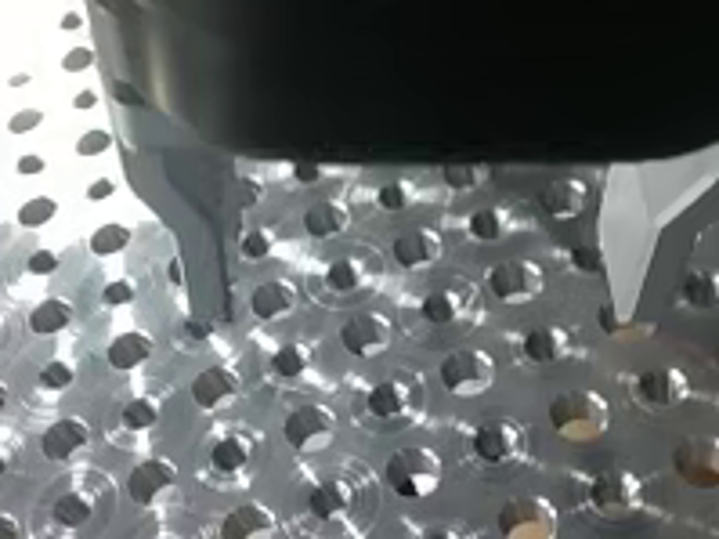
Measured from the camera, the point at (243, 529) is 7.1 inches away.
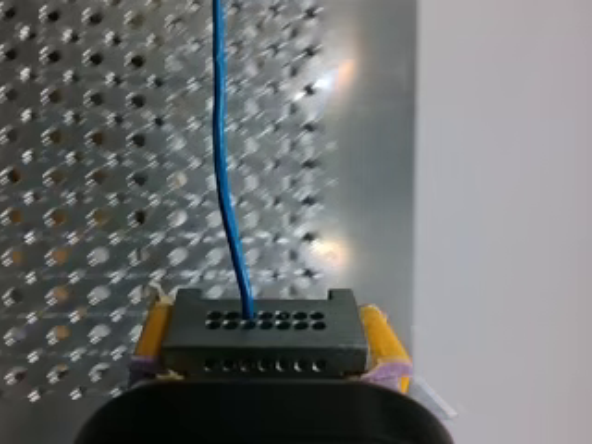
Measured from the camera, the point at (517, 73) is 13.3 inches away.
